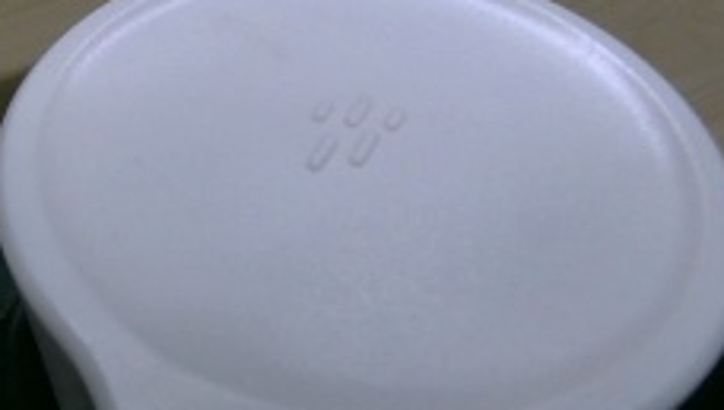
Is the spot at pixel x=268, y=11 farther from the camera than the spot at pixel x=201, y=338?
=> yes
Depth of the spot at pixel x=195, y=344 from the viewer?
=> about 0.061 m
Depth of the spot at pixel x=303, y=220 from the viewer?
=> about 0.072 m
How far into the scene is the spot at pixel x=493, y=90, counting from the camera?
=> about 0.088 m
